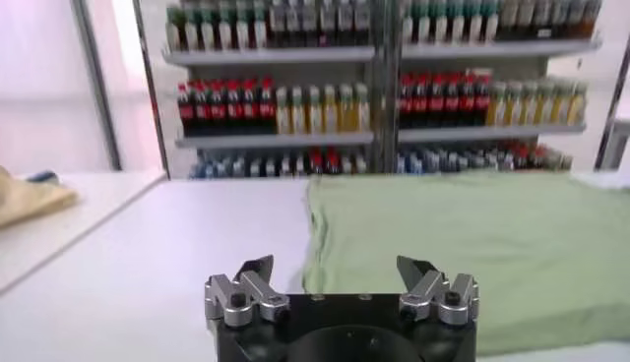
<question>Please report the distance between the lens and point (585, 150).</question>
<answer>Around 1.79 metres</answer>
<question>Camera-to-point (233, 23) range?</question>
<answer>Around 1.36 metres</answer>
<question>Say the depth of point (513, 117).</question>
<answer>Around 1.48 metres</answer>
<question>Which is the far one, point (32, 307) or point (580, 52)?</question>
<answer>Point (580, 52)</answer>
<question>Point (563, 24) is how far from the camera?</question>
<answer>Around 1.39 metres</answer>
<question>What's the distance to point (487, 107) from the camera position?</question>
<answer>Around 1.48 metres</answer>
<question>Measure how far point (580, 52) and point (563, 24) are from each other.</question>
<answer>Around 0.15 metres</answer>
